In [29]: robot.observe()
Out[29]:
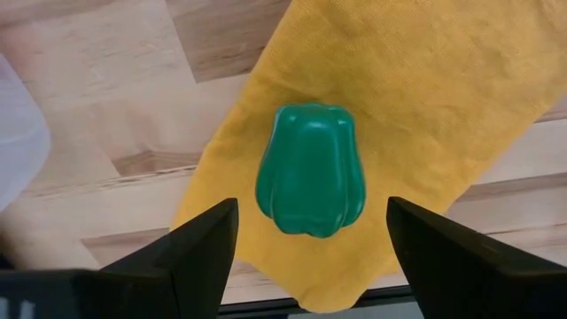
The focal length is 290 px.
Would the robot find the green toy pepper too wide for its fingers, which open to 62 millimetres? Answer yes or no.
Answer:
No.
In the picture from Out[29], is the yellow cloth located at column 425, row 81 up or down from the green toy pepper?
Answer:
up
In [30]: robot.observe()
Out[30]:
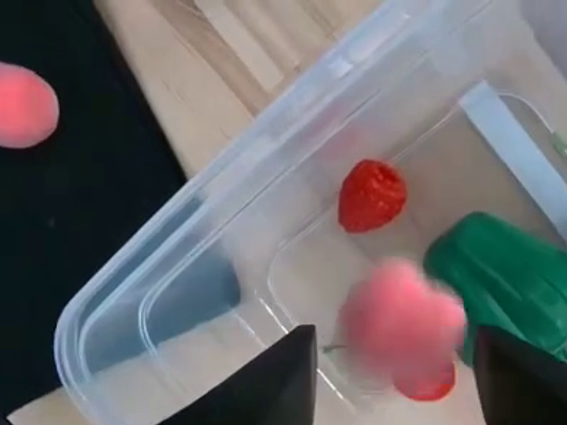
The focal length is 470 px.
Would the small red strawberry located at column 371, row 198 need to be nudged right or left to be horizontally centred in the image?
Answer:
left
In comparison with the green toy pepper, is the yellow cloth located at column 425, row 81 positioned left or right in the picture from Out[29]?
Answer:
right
